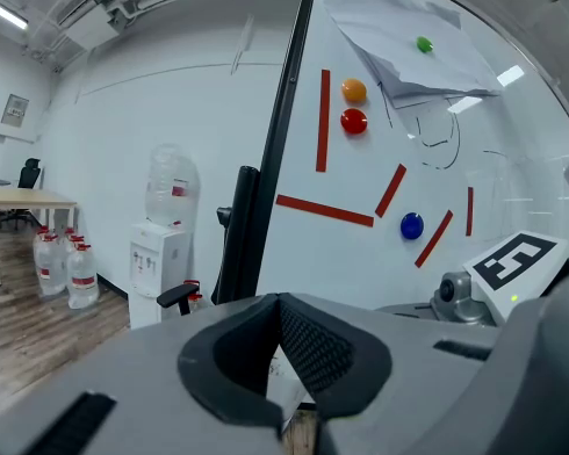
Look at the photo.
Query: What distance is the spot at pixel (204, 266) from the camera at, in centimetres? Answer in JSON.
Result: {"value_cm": 112.2}
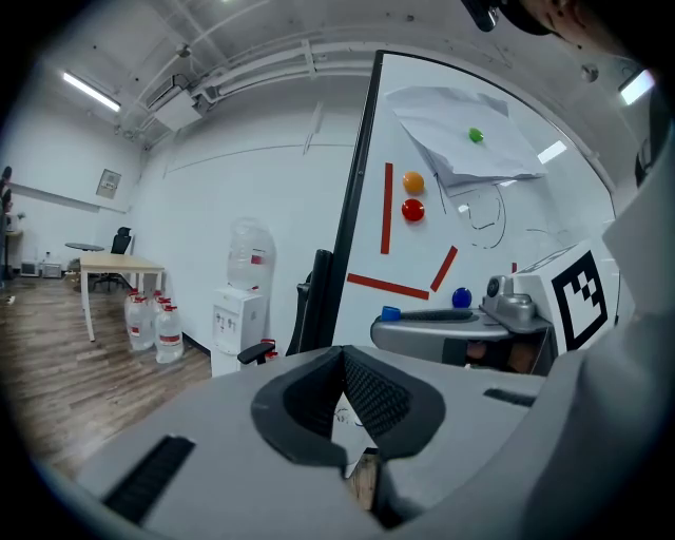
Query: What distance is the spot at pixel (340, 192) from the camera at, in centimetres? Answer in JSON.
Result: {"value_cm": 109.7}
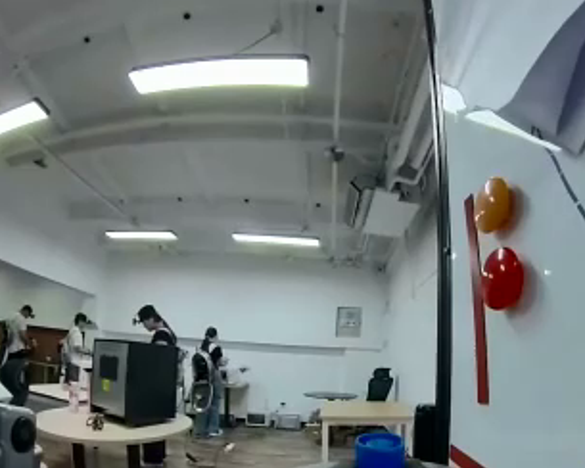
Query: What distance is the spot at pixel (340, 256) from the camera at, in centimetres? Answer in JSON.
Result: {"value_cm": 468.4}
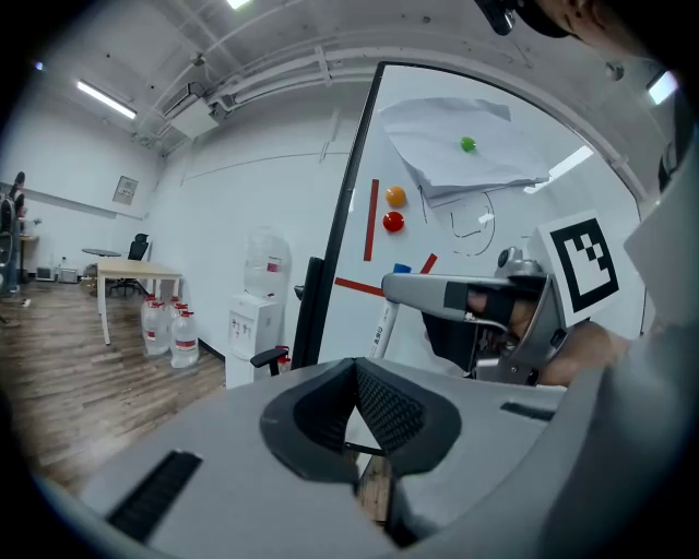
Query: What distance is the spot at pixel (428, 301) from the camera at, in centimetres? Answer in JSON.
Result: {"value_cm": 11.8}
